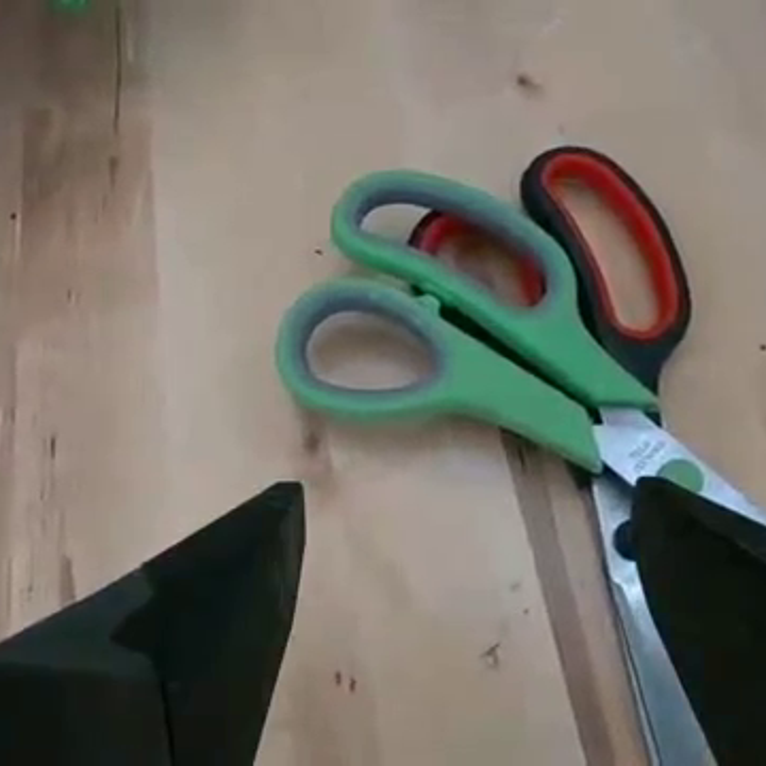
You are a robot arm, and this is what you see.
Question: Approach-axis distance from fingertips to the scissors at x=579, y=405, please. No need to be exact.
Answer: 7cm

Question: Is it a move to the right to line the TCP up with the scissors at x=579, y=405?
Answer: Yep

